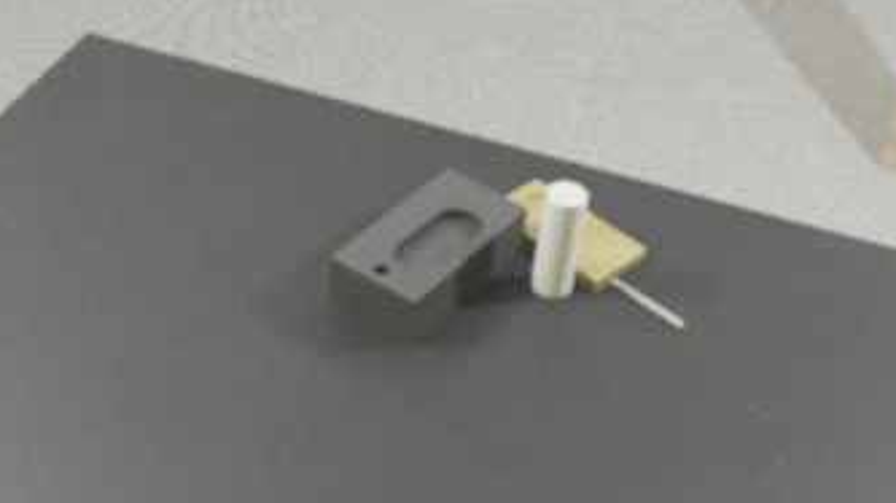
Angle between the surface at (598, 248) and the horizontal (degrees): 0°
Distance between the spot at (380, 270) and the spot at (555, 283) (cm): 13 cm
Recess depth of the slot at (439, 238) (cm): 1 cm
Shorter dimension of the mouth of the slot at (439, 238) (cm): 4 cm
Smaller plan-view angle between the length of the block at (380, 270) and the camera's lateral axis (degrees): 54°
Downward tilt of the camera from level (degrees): 39°
